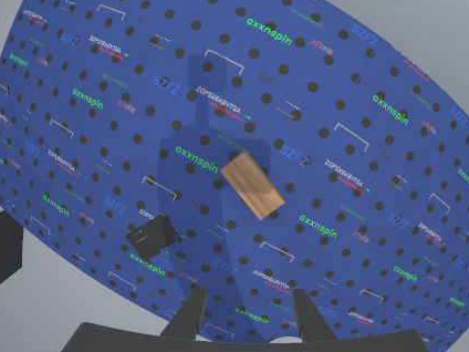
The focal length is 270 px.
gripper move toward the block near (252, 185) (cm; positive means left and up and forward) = (0, 0, 22)
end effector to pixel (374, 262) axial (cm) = 24
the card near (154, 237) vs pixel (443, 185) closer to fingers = card near (154, 237)
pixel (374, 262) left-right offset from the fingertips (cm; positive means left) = -20
